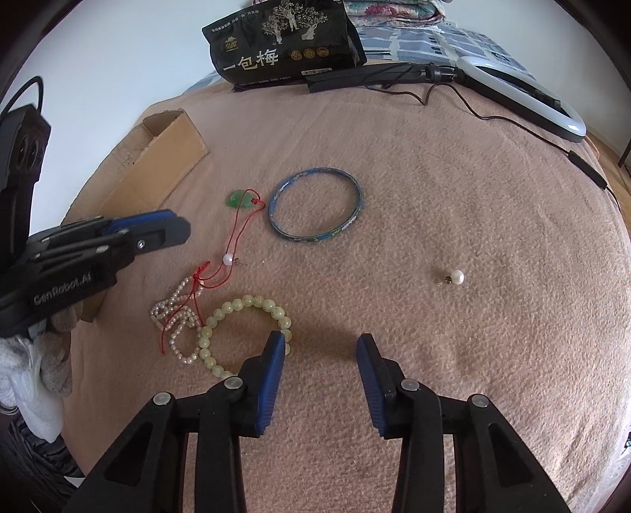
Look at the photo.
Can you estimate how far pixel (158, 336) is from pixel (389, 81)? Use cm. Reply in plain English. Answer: The real-world distance between pixel (389, 81) and pixel (158, 336) is approximately 37.8 cm.
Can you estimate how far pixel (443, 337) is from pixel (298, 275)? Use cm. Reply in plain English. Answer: The real-world distance between pixel (298, 275) and pixel (443, 337) is approximately 9.4 cm.
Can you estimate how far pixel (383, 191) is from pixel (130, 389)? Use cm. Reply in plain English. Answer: The real-world distance between pixel (130, 389) and pixel (383, 191) is approximately 25.9 cm.
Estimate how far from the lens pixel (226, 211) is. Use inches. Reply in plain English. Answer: The depth of pixel (226, 211) is 7.4 in.
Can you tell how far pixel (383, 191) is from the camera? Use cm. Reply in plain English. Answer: The distance between the lens and pixel (383, 191) is 16.4 cm.
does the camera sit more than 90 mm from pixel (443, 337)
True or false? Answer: True
